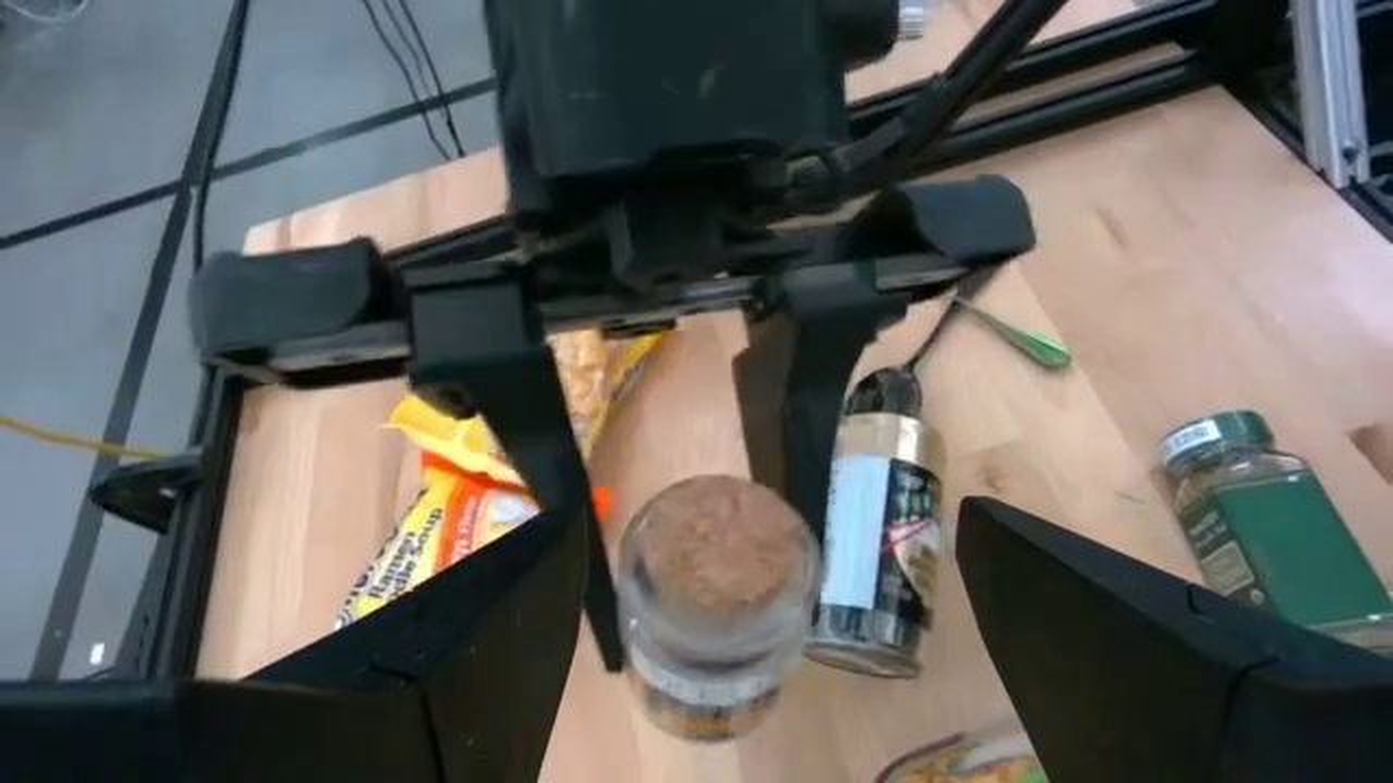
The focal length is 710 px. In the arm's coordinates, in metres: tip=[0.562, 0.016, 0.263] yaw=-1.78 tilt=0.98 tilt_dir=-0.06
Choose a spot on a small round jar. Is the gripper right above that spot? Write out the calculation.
Small round jar: pixel (719, 579)
Spot straight below the gripper: (786, 576)
Error right in the picture ≈ -0.012 m
Error up in the picture ≈ -0.001 m
Picture right, in the arm's axes = (cos(yaw), sin(yaw)) = (cos(-1.78), sin(-1.78)) = (-0.208, -0.978)
Picture up, in the arm's axes = (-sin(yaw), cos(yaw)) = (0.978, -0.208)
Move = error right * picture right + error up * picture up = -0.012 * (-0.208, -0.978) + (-0.001) * (0.978, -0.208) = (0.002, 0.012) m
New position = tip + move = (0.562, 0.016) + (0.002, 0.012) = (0.564, 0.028) m
Length of the move = sqrt(0.002^2 + 0.012^2) = 0.012 m
Lined up (within 0.02 m)? 0.012 < 0.02, so yes
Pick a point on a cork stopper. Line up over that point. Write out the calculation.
Cork stopper: pixel (723, 536)
Spot straight below the gripper: (786, 576)
Error right in the picture ≈ -0.011 m
Error up in the picture ≈ 0.009 m
Picture right, in the arm's axes = (cos(yaw), sin(yaw)) = (cos(-1.78), sin(-1.78)) = (-0.208, -0.978)
Picture up, in the arm's axes = (-sin(yaw), cos(yaw)) = (0.978, -0.208)
Move = error right * picture right + error up * picture up = -0.011 * (-0.208, -0.978) + 0.009 * (0.978, -0.208) = (0.011, 0.009) m
New position = tip + move = (0.562, 0.016) + (0.011, 0.009) = (0.573, 0.025) m
Length of the move = sqrt(0.011^2 + 0.009^2) = 0.014 m
Already lined up (within 0.02 m)? 0.014 < 0.02, so yes
